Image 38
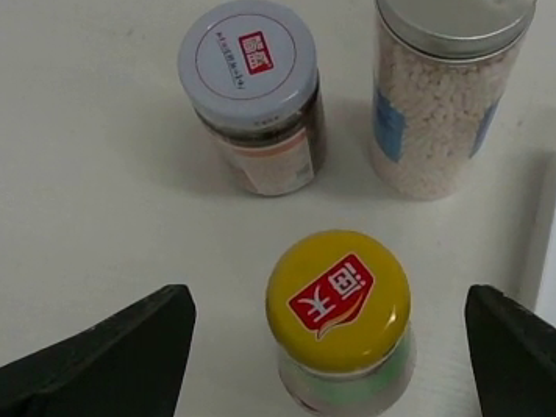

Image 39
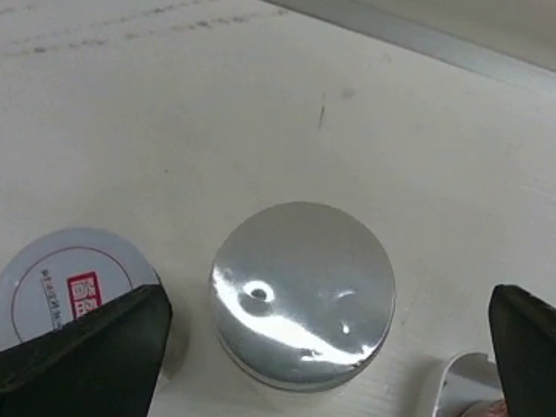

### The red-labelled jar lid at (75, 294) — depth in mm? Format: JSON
{"answer_mm": 239}

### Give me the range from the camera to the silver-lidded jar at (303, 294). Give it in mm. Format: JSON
{"answer_mm": 184}

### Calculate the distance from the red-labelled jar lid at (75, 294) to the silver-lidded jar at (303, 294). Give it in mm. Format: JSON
{"answer_mm": 101}

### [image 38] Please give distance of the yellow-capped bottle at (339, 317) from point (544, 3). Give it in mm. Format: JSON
{"answer_mm": 324}

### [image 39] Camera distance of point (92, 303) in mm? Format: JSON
{"answer_mm": 238}

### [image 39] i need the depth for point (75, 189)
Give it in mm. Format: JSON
{"answer_mm": 357}

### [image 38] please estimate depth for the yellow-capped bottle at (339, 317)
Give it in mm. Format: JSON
{"answer_mm": 134}

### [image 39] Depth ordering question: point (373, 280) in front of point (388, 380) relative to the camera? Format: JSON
{"answer": true}

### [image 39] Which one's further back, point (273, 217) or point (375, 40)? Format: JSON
{"answer": "point (375, 40)"}

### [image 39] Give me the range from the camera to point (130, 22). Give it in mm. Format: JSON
{"answer_mm": 399}

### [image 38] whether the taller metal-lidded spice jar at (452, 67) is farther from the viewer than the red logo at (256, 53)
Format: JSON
{"answer": false}

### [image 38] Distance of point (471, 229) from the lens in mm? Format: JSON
{"answer_mm": 329}

